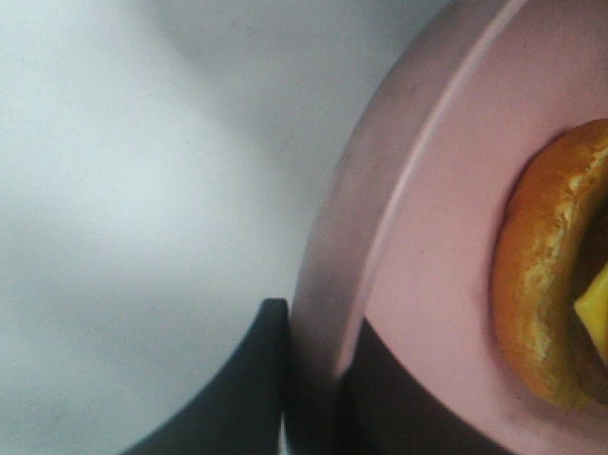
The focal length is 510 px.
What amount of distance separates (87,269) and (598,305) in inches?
7.59

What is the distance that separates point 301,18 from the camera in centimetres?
24.2

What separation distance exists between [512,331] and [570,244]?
3.1cm

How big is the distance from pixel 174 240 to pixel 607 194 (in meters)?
0.174

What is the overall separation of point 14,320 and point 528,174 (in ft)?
0.677

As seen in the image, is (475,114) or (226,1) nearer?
(475,114)

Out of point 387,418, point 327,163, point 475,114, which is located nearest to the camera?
point 387,418

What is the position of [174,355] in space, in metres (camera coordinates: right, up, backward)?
(-0.063, -0.062, -0.252)

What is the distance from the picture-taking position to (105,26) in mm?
207

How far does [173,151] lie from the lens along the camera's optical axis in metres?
0.229

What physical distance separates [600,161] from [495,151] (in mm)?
28

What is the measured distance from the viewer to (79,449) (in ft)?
0.794

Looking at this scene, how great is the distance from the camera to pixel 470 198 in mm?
152

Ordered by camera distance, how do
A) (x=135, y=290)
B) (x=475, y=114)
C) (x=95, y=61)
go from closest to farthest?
1. (x=475, y=114)
2. (x=95, y=61)
3. (x=135, y=290)

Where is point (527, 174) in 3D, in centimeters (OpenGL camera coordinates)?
(7.0, 1.7, -16.0)

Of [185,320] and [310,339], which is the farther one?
[185,320]

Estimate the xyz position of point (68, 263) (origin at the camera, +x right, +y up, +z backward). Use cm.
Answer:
(-10.1, -1.5, -22.0)

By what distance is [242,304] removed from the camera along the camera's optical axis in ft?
0.860

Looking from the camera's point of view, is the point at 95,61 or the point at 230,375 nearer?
the point at 230,375

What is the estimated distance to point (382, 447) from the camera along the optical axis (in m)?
0.065

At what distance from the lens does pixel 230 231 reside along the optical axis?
9.82 inches

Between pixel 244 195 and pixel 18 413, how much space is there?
0.136 meters

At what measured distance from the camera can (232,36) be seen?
23.0 centimetres
